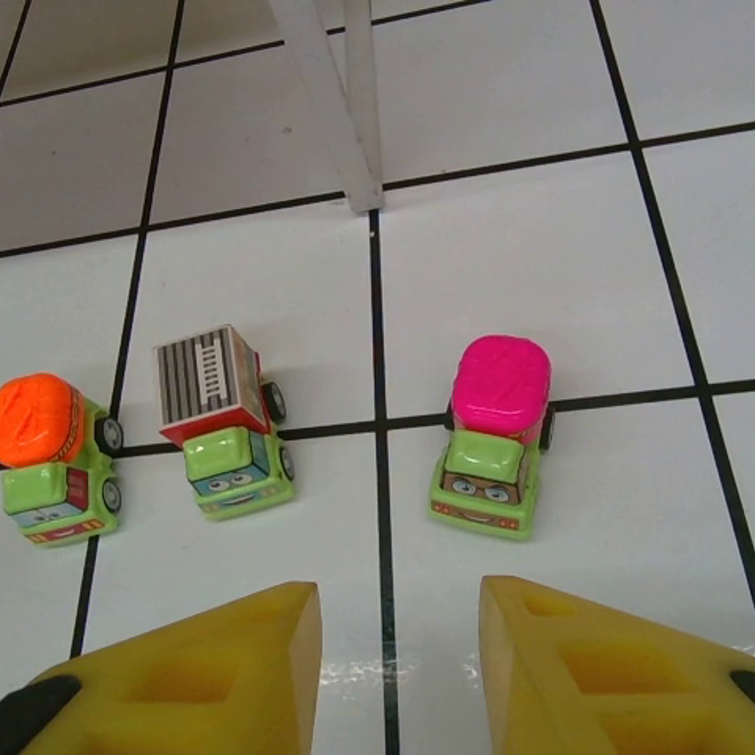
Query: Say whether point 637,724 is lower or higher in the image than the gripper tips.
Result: Lower.
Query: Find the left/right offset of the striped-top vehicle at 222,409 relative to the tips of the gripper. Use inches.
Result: Left 2 inches.
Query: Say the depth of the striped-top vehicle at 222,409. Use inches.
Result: About 7 inches.
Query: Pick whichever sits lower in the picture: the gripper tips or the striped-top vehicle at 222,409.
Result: The gripper tips.
